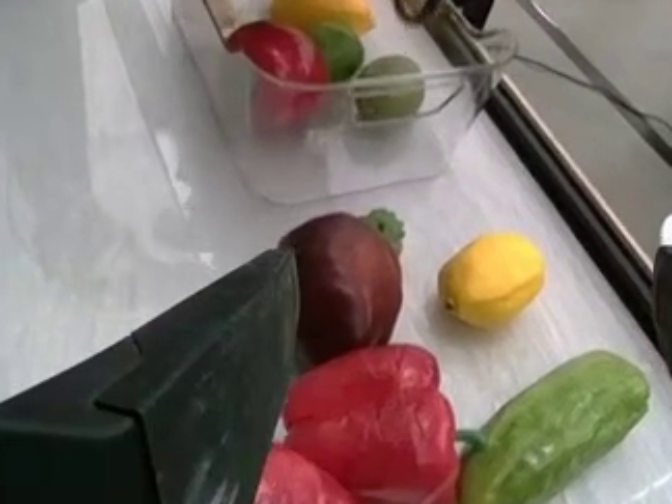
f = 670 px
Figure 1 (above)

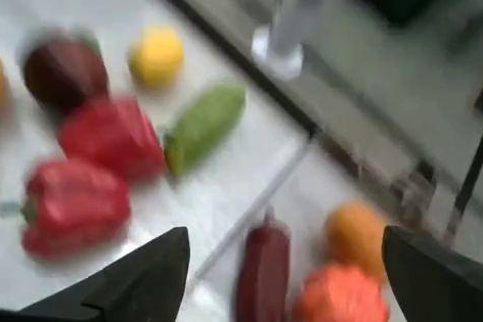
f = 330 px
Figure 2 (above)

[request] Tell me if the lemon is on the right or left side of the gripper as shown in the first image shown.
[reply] right
